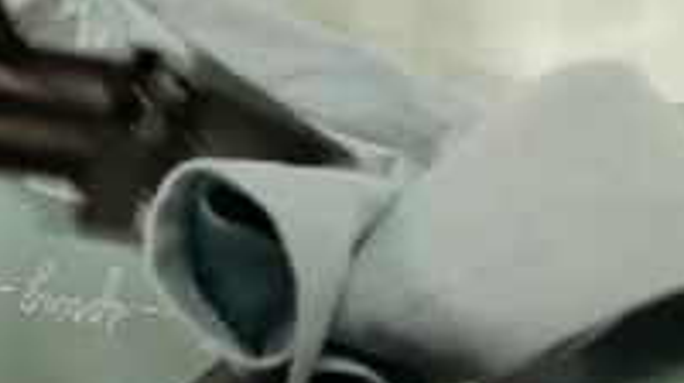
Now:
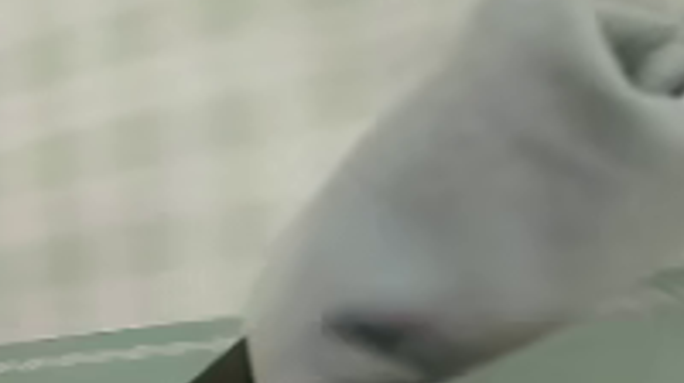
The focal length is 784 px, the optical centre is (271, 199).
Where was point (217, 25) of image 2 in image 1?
out of view
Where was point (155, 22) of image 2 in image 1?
out of view
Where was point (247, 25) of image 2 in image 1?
out of view
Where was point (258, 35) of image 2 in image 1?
out of view
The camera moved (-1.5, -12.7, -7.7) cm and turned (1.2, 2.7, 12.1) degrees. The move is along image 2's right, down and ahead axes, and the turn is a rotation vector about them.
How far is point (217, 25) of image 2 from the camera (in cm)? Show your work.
In image 1: out of view, so can't triangulate
Depth: about 53.9 cm
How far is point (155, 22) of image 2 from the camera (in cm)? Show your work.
In image 1: out of view, so can't triangulate
Depth: about 55.7 cm
